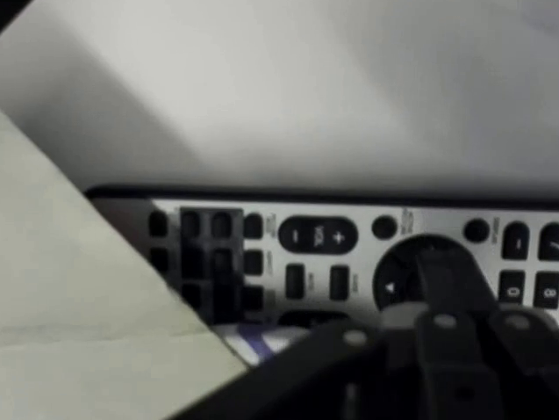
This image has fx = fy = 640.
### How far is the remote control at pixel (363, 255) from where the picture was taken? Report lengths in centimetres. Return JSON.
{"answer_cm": 17.8}

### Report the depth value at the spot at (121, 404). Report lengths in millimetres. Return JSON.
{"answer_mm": 173}

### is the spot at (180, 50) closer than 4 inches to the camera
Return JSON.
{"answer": false}

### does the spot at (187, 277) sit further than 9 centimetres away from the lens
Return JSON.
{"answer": true}

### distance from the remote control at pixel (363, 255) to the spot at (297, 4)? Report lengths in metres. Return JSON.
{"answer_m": 0.073}

